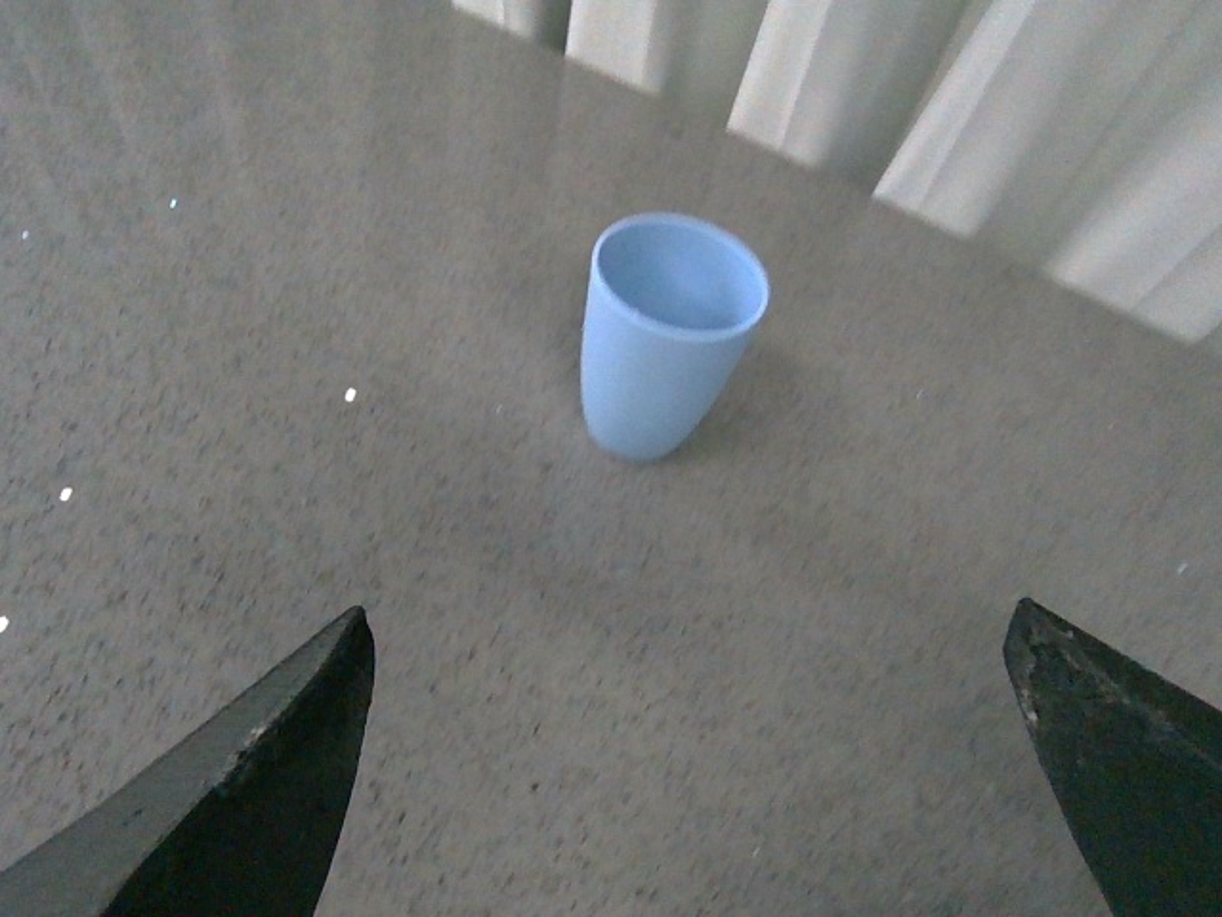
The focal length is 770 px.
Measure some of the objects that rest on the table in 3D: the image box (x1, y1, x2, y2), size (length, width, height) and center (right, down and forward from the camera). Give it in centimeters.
light blue cup: [580, 212, 769, 462]; [7.9, 7.5, 10.5]; [2.1, -4.9, 36.7] cm

